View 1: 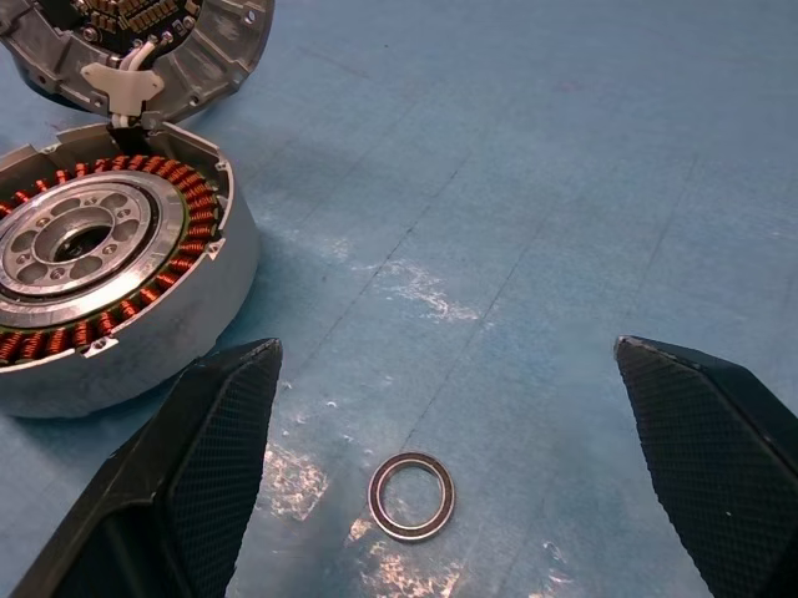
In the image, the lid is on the left.
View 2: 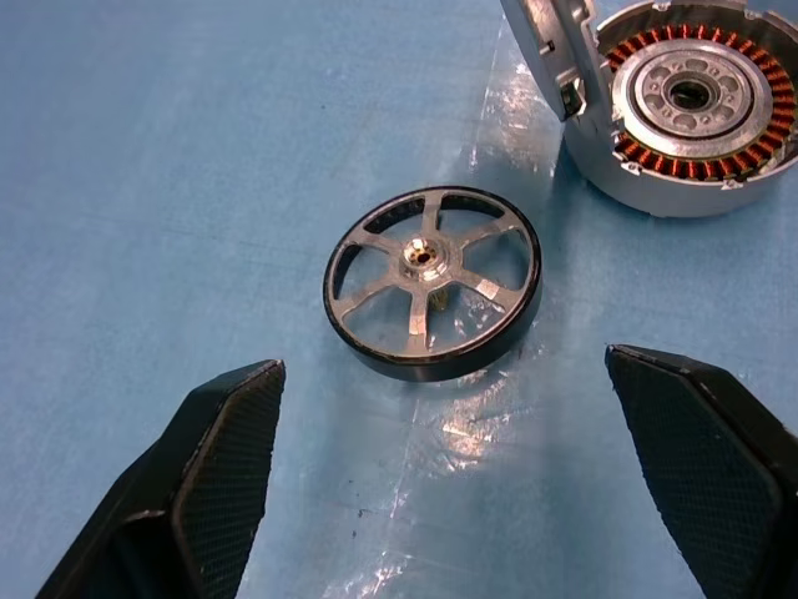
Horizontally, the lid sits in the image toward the right.
